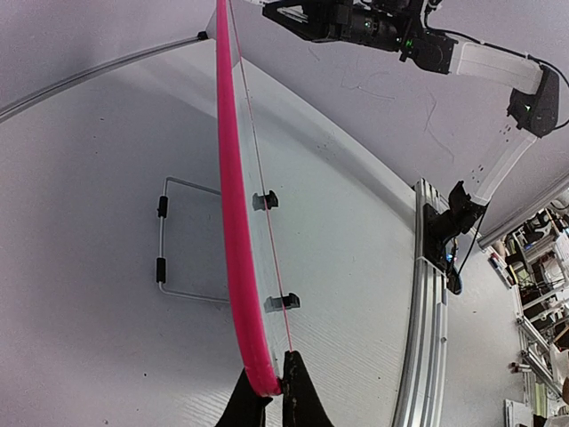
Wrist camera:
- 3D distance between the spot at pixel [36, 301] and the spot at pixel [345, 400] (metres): 0.376
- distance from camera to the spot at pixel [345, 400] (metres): 0.329
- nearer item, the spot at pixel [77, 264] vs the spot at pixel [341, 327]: spot at pixel [77, 264]
